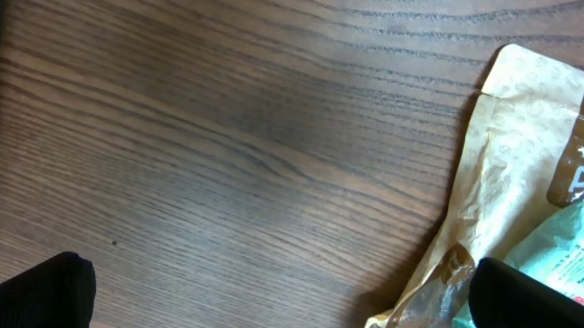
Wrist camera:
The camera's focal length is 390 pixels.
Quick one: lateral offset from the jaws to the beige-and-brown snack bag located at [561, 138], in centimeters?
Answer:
right by 13.9
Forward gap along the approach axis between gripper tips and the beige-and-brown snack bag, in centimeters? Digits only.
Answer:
9.8
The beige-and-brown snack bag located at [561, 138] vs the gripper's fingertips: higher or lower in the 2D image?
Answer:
higher
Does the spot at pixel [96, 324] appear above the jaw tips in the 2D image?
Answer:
no
